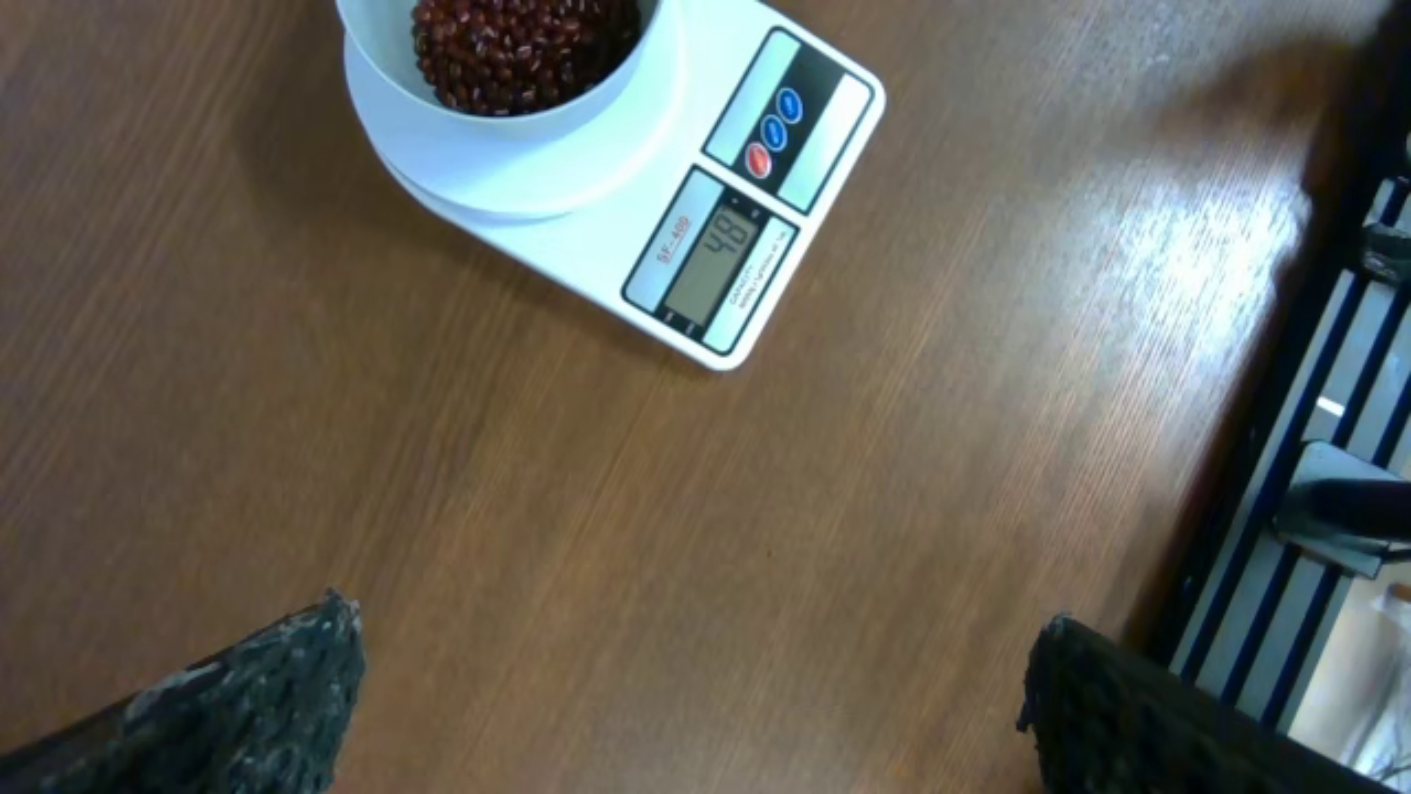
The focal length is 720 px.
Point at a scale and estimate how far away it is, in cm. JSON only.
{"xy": [664, 208], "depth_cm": 31.4}
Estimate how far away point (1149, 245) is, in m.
0.341
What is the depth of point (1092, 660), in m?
0.085
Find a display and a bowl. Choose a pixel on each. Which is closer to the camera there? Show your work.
Display: at (728, 239), depth ≈ 31.8 cm
Bowl: at (389, 31), depth ≈ 27.6 cm
Comparison: 27.6 < 31.8
Closer: bowl
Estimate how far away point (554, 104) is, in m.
0.284
